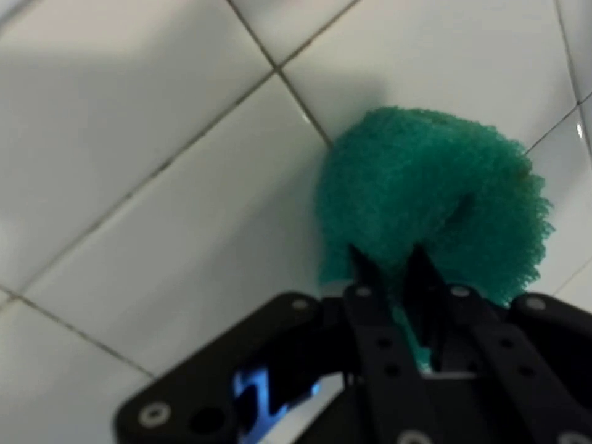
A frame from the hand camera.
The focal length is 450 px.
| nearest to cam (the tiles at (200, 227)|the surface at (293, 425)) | tiles at (200, 227) |
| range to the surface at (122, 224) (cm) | 15 |
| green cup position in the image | Not in this picture |
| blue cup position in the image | Can't see any blue cup |
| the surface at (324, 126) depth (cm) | 17 |
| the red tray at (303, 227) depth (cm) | Not found |
